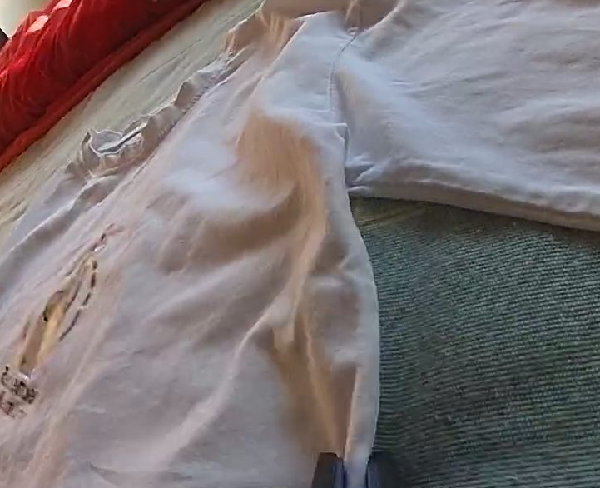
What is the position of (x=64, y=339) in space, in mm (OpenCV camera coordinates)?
(-130, 49, 320)

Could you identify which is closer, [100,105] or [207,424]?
[207,424]

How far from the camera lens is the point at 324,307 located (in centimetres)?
17.9

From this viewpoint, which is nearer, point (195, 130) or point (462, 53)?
point (462, 53)

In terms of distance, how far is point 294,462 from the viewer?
0.542 feet

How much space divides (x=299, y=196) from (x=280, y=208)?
1.3 centimetres

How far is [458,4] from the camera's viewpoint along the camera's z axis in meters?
0.291

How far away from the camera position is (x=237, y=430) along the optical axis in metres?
0.189

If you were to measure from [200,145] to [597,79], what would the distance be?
0.755 ft

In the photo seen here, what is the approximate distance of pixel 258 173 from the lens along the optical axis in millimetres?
277

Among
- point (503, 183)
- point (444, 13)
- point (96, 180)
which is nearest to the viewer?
point (503, 183)

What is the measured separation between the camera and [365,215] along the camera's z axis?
0.721ft

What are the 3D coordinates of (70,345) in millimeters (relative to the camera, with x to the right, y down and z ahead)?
(-122, 50, 308)

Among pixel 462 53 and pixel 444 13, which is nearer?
pixel 462 53

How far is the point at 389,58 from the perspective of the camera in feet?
0.940

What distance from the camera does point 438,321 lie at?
17.2 centimetres

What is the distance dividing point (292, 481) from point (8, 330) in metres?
0.320

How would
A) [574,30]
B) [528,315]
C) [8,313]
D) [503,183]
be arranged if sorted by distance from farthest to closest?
[8,313] → [574,30] → [503,183] → [528,315]

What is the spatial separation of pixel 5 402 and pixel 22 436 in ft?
0.170

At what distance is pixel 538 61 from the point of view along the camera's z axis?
219 mm

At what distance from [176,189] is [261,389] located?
0.525 ft

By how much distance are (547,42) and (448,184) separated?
0.276ft

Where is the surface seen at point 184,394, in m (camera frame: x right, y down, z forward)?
(-0.042, 0.053, 0.217)
